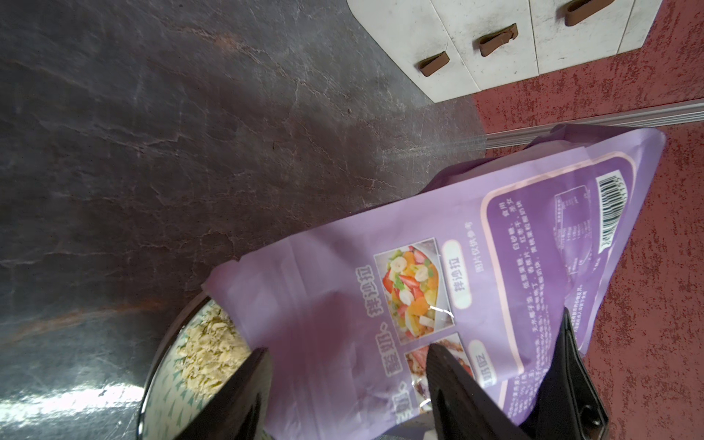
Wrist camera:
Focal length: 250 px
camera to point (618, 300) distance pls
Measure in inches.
~21.6 in

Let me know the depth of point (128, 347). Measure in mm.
~138 mm

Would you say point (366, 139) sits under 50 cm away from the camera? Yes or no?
yes

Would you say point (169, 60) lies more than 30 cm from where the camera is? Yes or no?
no

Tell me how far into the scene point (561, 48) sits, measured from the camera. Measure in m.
~0.300 m

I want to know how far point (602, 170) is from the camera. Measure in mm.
~132 mm

